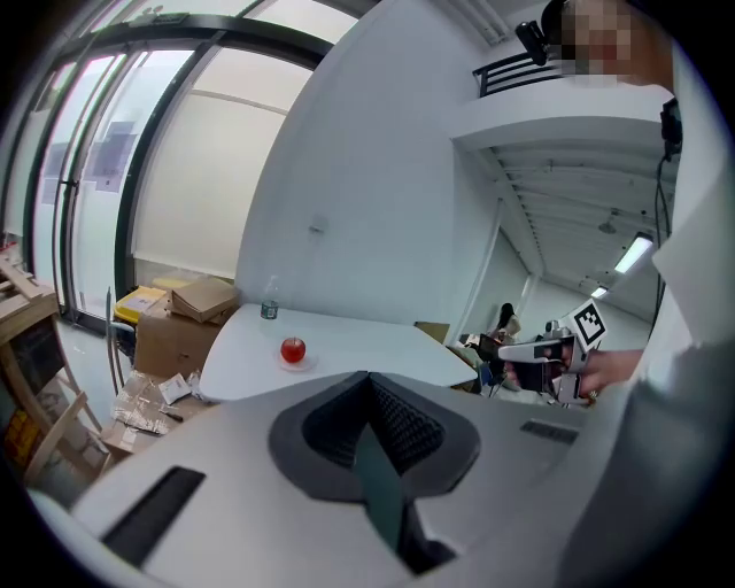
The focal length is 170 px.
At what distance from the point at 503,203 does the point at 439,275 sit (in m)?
1.459

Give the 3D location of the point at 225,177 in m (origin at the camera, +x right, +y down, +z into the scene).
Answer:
(-0.838, -0.681, 0.735)

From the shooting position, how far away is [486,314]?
2.751 meters

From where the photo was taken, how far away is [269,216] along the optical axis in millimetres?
737

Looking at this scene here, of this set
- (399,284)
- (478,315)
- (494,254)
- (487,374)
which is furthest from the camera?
(478,315)

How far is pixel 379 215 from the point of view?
102.6 centimetres

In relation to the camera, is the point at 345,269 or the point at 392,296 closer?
the point at 345,269

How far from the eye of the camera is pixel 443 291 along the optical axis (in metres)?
1.591

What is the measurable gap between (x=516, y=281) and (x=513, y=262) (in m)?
0.728

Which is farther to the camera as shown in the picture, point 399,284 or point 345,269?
point 399,284

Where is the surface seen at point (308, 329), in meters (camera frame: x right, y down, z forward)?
(-0.264, 0.161, 0.737)

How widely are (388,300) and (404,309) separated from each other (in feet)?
0.666

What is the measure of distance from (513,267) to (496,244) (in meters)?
1.284

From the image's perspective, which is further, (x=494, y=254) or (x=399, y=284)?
(x=494, y=254)

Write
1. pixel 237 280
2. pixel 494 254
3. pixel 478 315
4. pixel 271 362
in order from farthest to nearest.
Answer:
pixel 478 315 > pixel 494 254 > pixel 237 280 > pixel 271 362

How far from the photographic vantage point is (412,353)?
799 mm

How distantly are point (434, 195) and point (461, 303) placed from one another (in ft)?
4.066

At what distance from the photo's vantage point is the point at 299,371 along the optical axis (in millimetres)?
474

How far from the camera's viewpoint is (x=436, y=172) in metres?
1.131

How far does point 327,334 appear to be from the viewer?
748 mm

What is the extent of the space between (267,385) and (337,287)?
2.352 feet

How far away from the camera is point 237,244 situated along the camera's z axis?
907mm

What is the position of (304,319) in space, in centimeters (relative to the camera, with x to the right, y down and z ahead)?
(-30.8, 13.3, 81.2)
